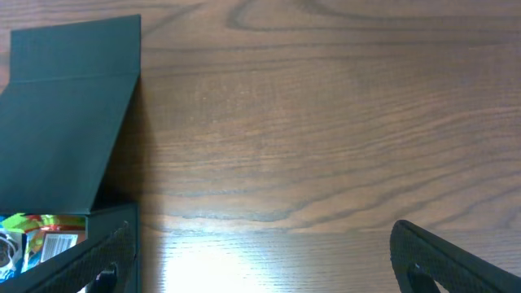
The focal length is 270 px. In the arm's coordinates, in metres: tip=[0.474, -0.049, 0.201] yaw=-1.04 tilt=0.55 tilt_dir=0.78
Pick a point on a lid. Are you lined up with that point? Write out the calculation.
Lid: pixel (66, 96)
Spot straight below the gripper: (286, 194)
Offset right in the picture ≈ -0.281 m
Offset up in the picture ≈ 0.120 m
Picture right, in the arm's axes = (cos(yaw), sin(yaw)) = (cos(-1.04), sin(-1.04)) = (0.506, -0.862)
Picture up, in the arm's axes = (-sin(yaw), cos(yaw)) = (0.862, 0.506)
Move = offset right · picture right + offset up · picture up = -0.281 · (0.506, -0.862) + 0.120 · (0.862, 0.506) = (-0.039, 0.303) m
New position = tip + move = (0.474, -0.049) + (-0.039, 0.303) = (0.435, 0.254) m
Length of the move = √((-0.039)² + 0.303²) = 0.305 m
Lined up (within 0.02 m)? 0.305 ≥ 0.02, so no
